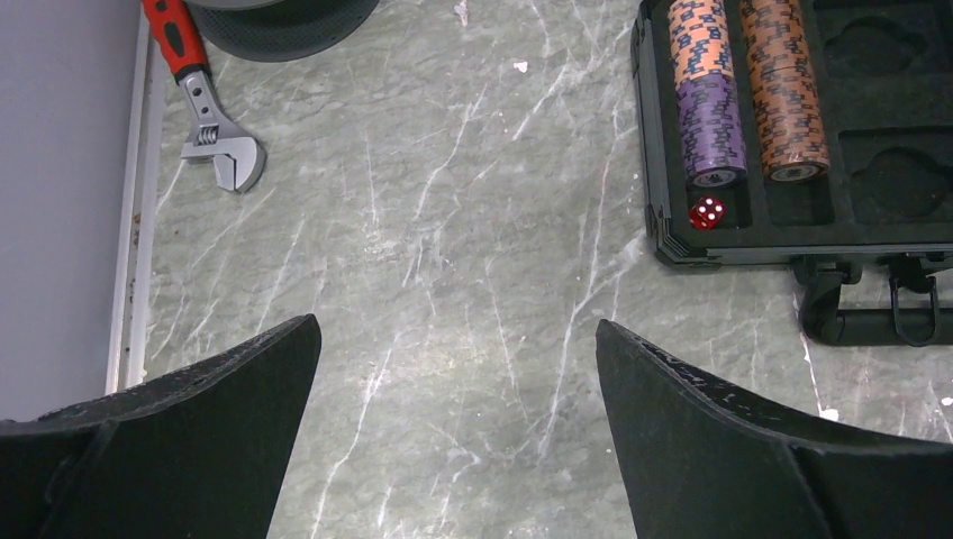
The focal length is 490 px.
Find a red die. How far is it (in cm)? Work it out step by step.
Position in the image: (705, 211)
Endpoints: (693, 227), (719, 200)
Size in pixels = √((719 - 693)² + (227 - 200)²) = 37 px
Real size ≈ 2.4 cm
Depth = focal length · real size / size in pixels = 490 · 2.4 / 37 = 31.8 cm
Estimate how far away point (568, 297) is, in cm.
36.8
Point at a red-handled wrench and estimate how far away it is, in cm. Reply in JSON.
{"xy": [208, 108], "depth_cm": 41.7}
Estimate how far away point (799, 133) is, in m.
0.31
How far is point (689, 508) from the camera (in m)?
0.08
